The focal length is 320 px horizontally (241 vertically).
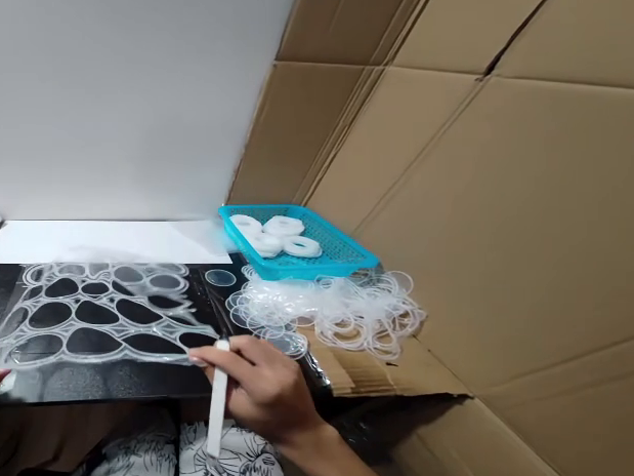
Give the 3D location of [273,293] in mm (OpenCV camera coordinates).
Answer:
(-60, 118, 553)

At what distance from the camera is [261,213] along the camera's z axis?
74.9 cm

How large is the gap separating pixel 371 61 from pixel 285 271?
44.9cm

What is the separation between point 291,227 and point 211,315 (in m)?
0.352

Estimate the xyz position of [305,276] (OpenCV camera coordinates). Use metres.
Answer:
(-0.015, 0.086, 0.605)

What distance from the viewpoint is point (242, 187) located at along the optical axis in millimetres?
706

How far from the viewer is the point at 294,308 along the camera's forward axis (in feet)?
1.716

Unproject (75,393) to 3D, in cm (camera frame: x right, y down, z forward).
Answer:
(-24.4, 23.7, 27.7)

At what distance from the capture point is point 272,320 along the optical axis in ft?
1.688

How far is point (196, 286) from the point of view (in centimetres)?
52.2

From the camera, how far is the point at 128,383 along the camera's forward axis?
321 mm

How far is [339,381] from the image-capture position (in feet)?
1.511

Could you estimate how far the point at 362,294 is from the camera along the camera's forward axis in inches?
24.09

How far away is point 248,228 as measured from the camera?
2.258ft
